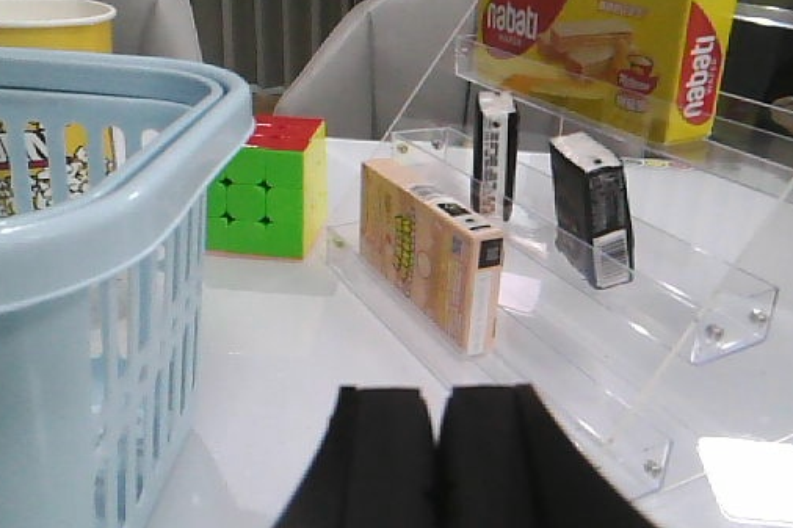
- distance from camera to the small blackish tissue pack located at (x=591, y=210): 15.7 inches
- physical length of the small blackish tissue pack located at (x=591, y=210): 3.3 inches
